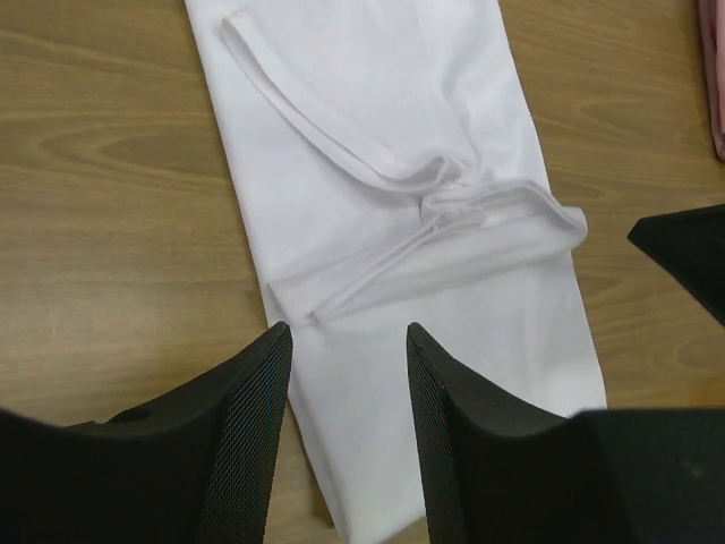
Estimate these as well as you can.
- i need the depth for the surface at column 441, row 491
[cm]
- 8.6 cm
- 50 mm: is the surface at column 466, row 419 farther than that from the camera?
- Yep
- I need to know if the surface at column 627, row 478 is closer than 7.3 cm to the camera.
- Yep
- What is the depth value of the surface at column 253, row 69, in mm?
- 251 mm
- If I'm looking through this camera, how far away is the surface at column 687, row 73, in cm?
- 44.5 cm
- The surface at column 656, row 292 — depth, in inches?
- 14.6 in
